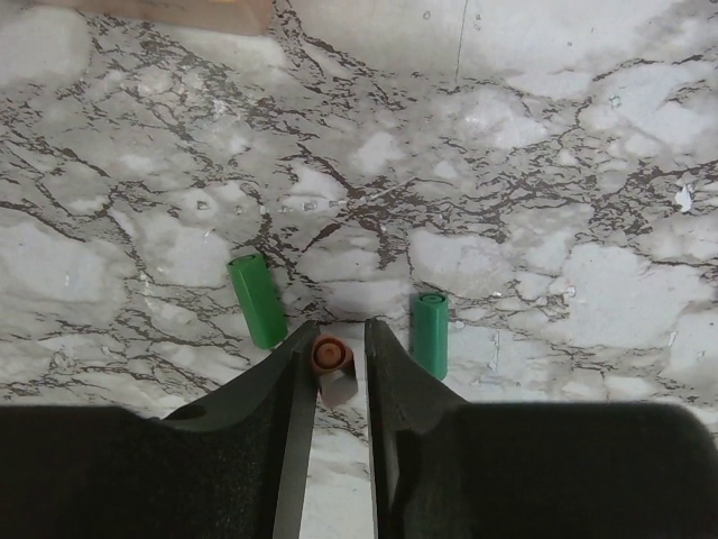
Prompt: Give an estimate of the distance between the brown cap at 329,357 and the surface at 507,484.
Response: Around 0.102 m.

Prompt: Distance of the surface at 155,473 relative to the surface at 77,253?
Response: 0.125 m

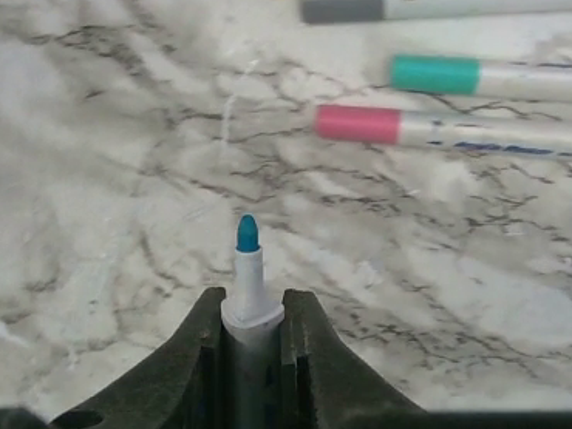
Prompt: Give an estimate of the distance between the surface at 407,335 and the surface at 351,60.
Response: Around 0.106 m.

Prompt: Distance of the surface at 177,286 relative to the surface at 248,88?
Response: 0.084 m

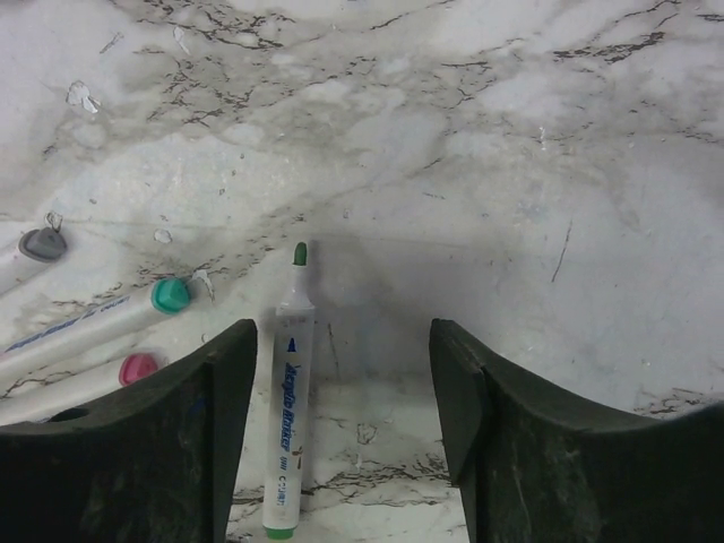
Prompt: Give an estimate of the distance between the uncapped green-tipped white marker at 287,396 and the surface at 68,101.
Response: Around 0.125 m.

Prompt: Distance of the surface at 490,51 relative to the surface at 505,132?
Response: 0.024 m

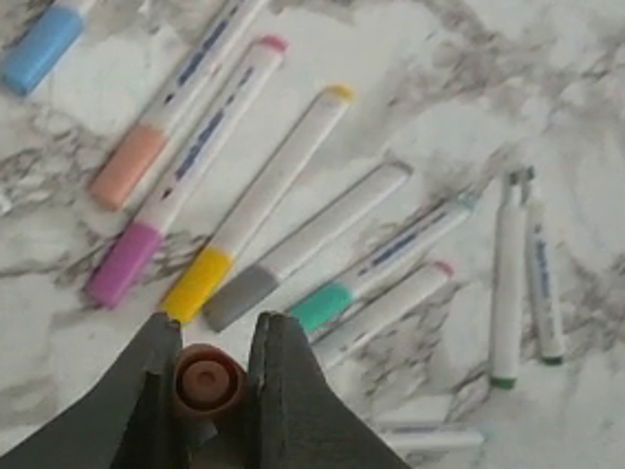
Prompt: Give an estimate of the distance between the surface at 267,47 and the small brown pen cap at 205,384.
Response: Around 0.225 m.

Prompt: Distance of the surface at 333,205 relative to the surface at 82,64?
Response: 0.125 m

